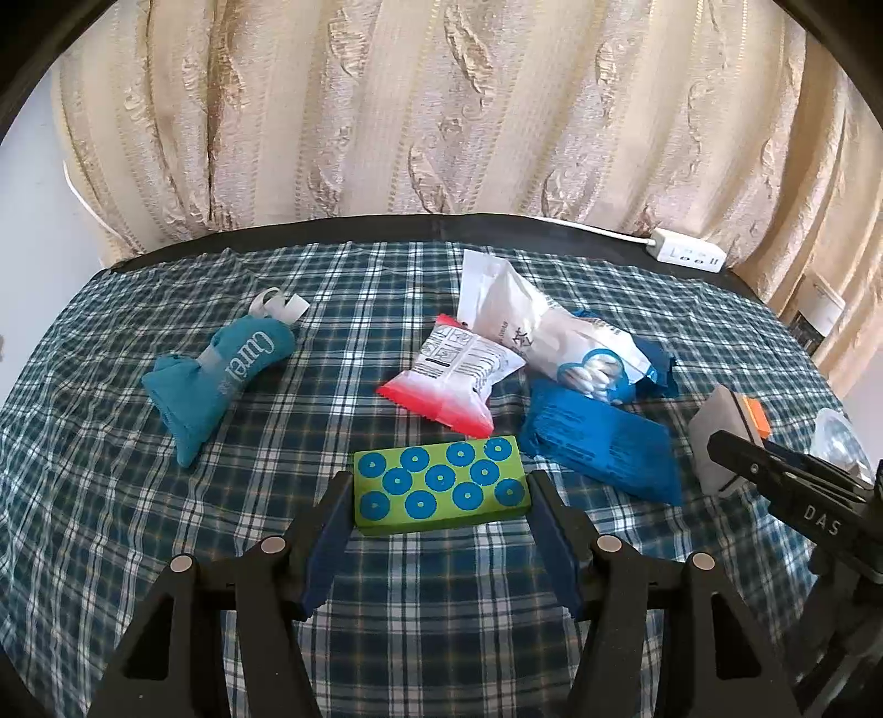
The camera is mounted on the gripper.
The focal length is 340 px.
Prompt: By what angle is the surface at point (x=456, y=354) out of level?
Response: 10 degrees.

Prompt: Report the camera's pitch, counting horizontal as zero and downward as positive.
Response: 44 degrees.

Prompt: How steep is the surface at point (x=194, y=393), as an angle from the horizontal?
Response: 37 degrees.

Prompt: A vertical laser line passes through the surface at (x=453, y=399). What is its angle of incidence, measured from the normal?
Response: 44 degrees.

